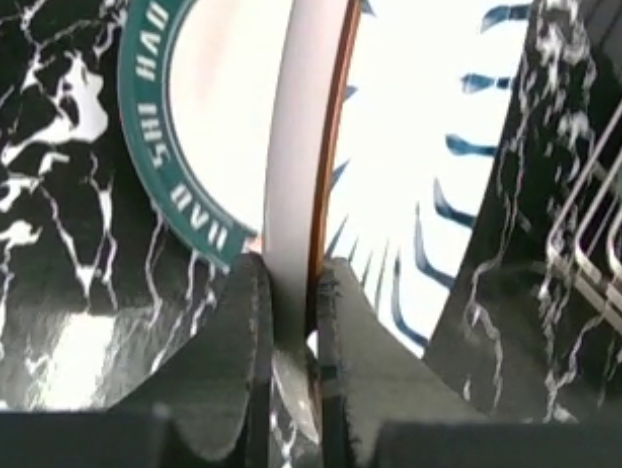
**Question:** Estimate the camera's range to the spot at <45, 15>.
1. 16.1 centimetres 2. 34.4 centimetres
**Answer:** 2. 34.4 centimetres

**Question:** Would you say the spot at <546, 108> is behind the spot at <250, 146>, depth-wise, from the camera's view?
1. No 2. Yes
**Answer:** 2. Yes

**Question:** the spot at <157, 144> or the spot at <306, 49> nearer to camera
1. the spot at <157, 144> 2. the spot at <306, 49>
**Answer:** 2. the spot at <306, 49>

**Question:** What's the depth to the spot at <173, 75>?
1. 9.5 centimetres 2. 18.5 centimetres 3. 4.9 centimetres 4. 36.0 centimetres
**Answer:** 4. 36.0 centimetres

